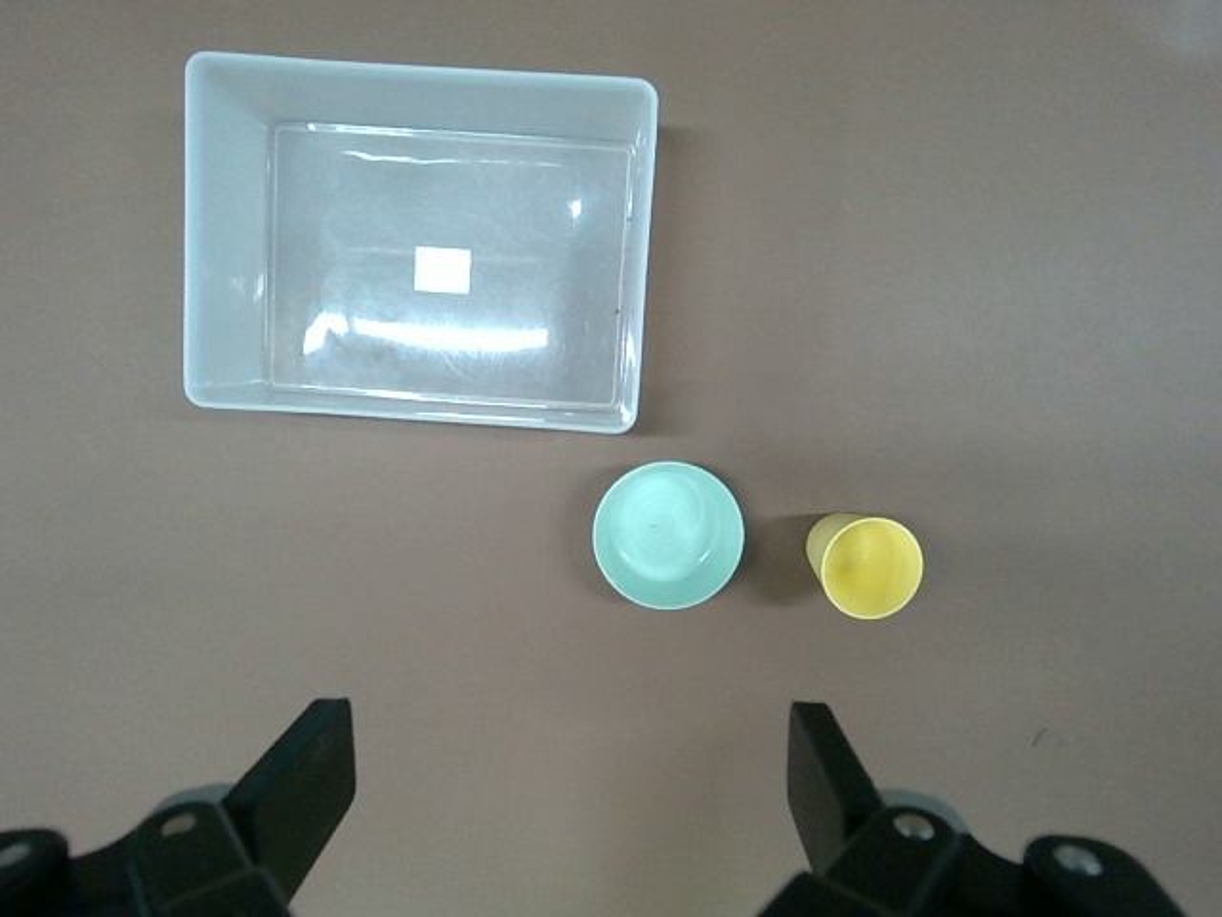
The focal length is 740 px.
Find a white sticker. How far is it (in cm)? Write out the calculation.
Position in the image: (443, 268)
Edge pixels: (415, 270), (468, 270)
Apparent size = 468 - 415 = 53 px
Actual size ~ 4.4 cm
Distance = focal length * actual size / apparent size = 740 * 4.4 / 53 = 61.4 cm
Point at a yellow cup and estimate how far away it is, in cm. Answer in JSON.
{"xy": [867, 562], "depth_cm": 61.6}
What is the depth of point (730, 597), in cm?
63.9
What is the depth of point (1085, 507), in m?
0.630
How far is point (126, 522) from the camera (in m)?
0.630
